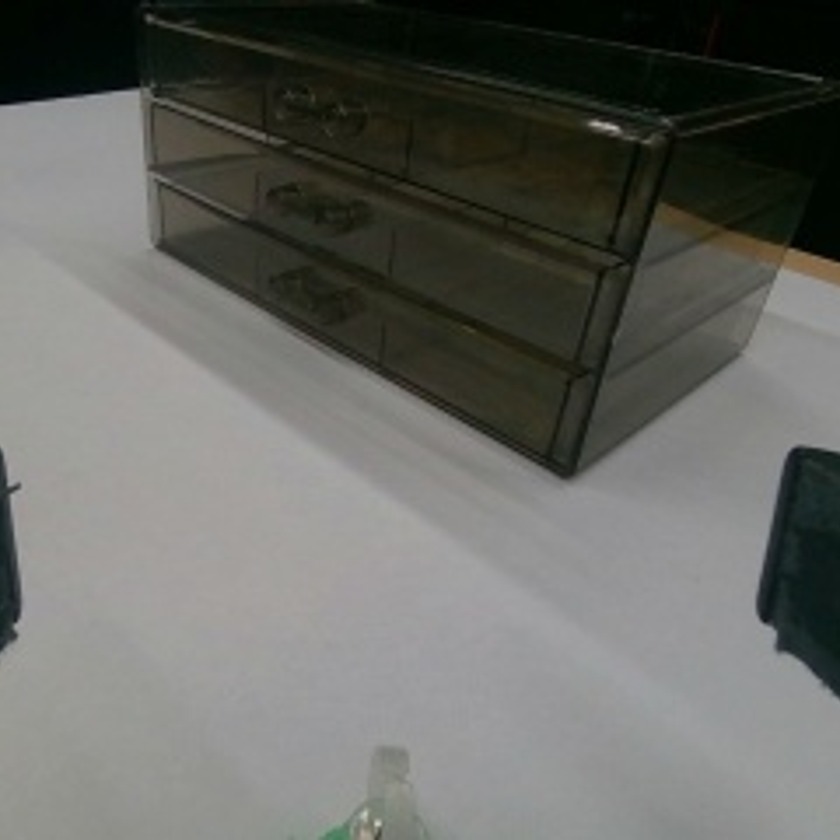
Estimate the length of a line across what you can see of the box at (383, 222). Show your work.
Actual size ≈ 26.0 cm
Edges: (148, 183), (769, 288)
Size in the image = √((769 − 148)² + (288 − 183)²) = 630 px
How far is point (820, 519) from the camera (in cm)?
7.6
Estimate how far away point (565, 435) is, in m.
0.226
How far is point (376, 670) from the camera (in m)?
0.167
